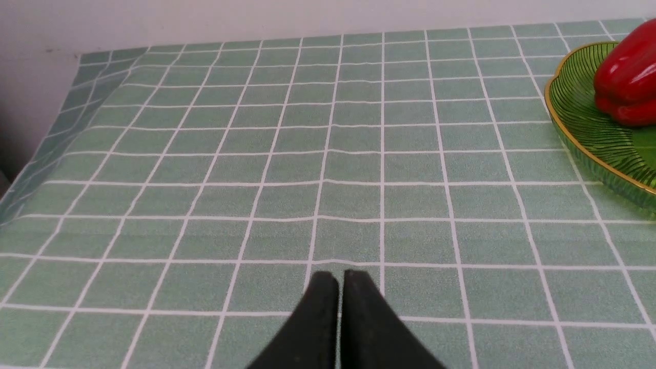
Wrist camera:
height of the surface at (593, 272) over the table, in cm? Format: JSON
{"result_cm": 0.0}

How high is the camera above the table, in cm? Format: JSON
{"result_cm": 22.6}

